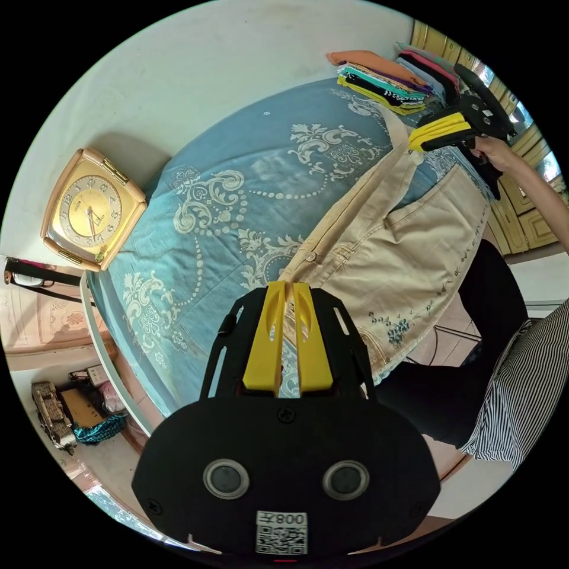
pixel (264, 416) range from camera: 4.7 cm
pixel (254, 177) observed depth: 50.8 cm
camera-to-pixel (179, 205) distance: 52.9 cm
